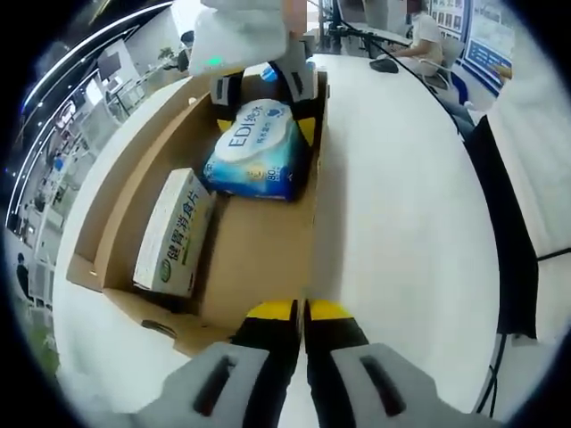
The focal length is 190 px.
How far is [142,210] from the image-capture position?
0.417 ft

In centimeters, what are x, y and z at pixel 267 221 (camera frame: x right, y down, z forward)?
(-3.0, 0.4, 19.5)

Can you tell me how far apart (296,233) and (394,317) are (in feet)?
0.424

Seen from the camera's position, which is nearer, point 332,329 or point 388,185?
point 332,329

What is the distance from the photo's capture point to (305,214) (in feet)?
0.637

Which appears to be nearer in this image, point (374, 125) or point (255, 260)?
point (255, 260)

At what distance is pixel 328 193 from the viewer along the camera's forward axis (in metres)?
0.207

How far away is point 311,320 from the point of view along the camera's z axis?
0.254 ft

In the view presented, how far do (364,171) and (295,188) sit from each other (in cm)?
9.0

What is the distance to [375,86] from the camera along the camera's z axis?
0.329m

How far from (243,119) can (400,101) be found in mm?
327

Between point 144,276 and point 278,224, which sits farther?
point 278,224

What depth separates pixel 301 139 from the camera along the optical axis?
0.659ft

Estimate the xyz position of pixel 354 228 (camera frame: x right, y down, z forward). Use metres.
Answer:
(0.059, 0.012, 0.186)

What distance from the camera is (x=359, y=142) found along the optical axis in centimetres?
24.1

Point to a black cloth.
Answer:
[518,241]

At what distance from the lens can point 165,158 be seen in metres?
0.146

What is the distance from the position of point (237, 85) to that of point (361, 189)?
0.619ft

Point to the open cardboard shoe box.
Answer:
[116,206]
